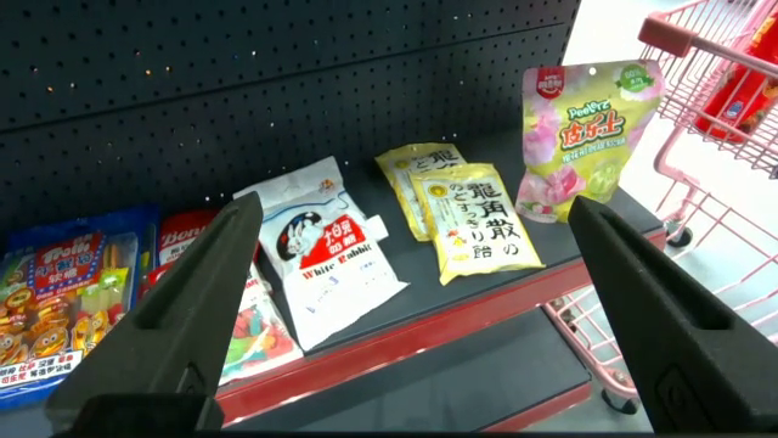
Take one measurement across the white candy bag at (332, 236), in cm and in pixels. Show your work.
Physical size ≈ 12.5 cm
Edge pixels: (275, 269), (364, 218)
Size in pixels = √((364 − 275)² + (269 − 218)²) = 103 px
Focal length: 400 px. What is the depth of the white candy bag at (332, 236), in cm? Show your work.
Distance from the camera = focal length × physical size / size in pixels = 400 × 12.5 / 103 = 48.5 cm
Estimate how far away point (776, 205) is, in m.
1.402
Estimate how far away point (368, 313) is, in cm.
45.5
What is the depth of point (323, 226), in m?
0.488
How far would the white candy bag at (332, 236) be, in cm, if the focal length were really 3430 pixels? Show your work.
Distance from the camera = focal length × physical size / size in pixels = 3430 × 12.5 / 103 = 416.3 cm
